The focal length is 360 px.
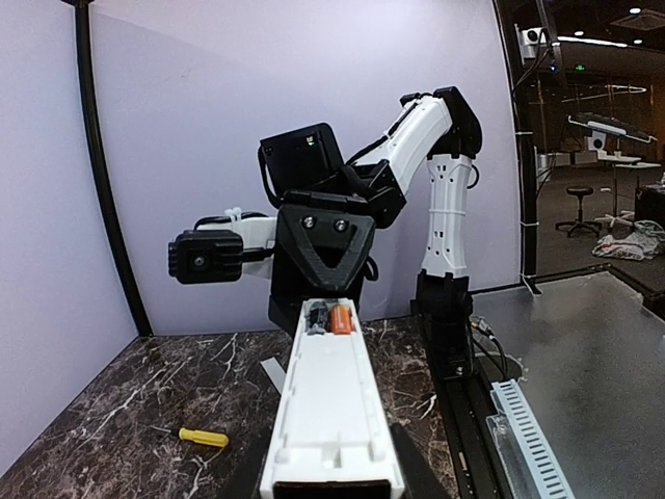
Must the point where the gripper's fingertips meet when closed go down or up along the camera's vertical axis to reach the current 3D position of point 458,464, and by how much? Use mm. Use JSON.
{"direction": "down", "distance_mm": 204}

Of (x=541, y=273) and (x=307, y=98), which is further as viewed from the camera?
(x=541, y=273)

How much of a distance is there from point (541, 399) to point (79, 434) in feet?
2.496

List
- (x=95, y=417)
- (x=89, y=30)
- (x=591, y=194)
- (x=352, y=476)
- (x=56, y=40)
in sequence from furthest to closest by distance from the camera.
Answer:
(x=591, y=194), (x=89, y=30), (x=56, y=40), (x=95, y=417), (x=352, y=476)

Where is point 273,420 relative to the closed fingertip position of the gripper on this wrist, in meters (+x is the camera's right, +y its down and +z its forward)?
(-0.079, 0.204, 0.407)

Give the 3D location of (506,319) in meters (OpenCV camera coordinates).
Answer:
(0.367, 0.138, 0.644)

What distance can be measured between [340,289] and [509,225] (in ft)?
2.284

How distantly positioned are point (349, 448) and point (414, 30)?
78.2 centimetres

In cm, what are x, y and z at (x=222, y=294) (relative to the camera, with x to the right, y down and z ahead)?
(-25.3, 10.9, 86.4)

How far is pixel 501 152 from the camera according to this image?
693 mm

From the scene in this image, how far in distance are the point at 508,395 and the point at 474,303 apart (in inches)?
12.32

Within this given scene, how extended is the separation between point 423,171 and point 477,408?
491 millimetres

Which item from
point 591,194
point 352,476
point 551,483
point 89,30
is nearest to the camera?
point 352,476

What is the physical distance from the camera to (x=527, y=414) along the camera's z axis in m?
0.400

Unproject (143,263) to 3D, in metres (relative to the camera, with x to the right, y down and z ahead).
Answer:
(-0.480, 0.034, 0.870)

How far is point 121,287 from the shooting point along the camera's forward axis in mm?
859

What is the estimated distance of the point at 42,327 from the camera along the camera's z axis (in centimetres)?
56.4

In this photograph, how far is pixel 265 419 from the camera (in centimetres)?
50.2

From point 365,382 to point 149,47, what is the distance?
2.998 feet

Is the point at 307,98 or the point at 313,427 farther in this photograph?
the point at 307,98

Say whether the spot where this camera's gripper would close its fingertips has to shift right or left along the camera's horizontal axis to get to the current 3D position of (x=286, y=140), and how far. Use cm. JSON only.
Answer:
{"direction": "left", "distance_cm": 3.6}

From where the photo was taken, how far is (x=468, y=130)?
1.588 ft

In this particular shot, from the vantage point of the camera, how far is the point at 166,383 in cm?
62.7

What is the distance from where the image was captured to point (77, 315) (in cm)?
67.9

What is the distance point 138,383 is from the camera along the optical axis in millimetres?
632

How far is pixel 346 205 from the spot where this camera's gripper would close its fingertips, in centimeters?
18.7

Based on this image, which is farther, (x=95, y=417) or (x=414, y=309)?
(x=414, y=309)
